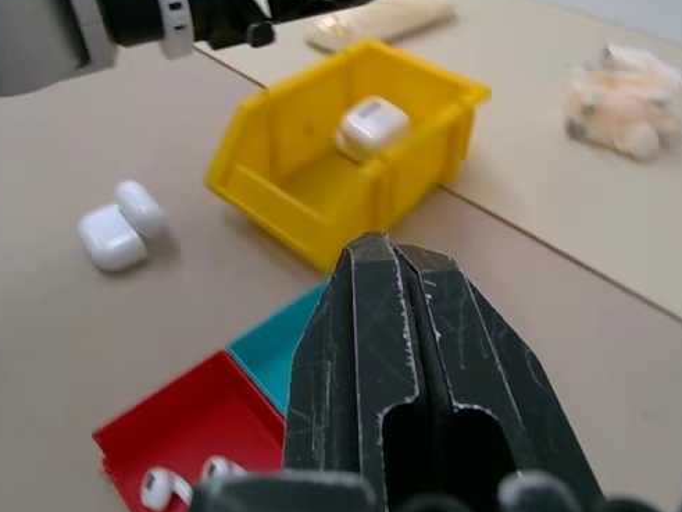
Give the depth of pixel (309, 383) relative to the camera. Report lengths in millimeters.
62 mm
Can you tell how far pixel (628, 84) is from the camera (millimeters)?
416 mm
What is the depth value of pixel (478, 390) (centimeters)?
6.1 cm
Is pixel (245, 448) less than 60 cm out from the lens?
yep
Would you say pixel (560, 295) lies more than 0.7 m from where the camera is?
nope
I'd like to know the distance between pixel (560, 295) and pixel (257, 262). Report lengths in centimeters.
19.2 cm
